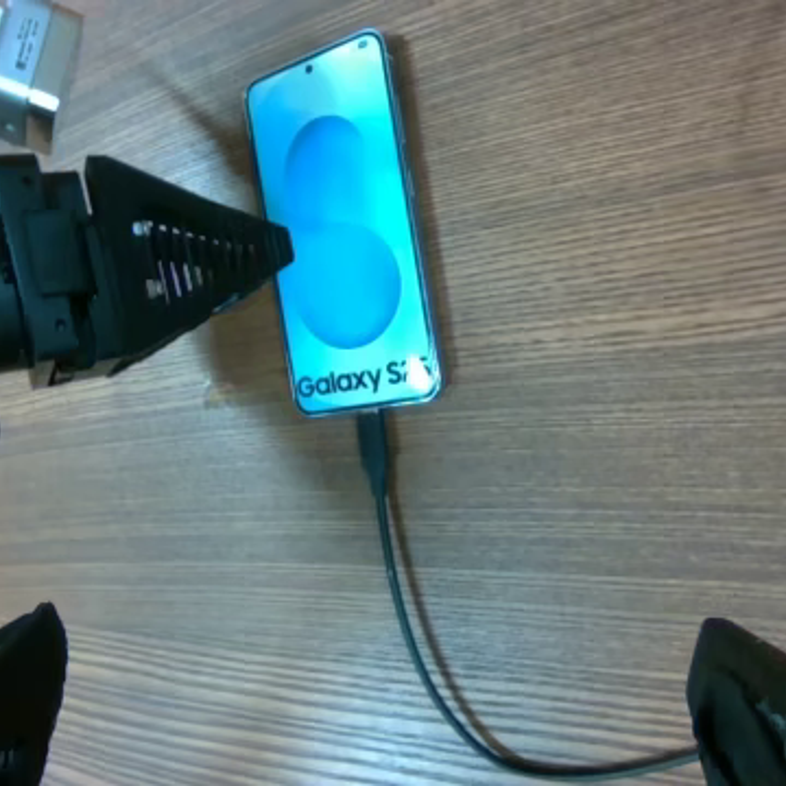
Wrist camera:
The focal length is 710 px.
The tool-frame vertical offset from the gripper line to the phone located at (324, 105) comes out to 57 millimetres up.
Seen from the wrist camera, the phone located at (324, 105) is offset from the fingertips by 23 millimetres to the left.
From where the picture was taken, the phone located at (324, 105) is about 286 millimetres away.
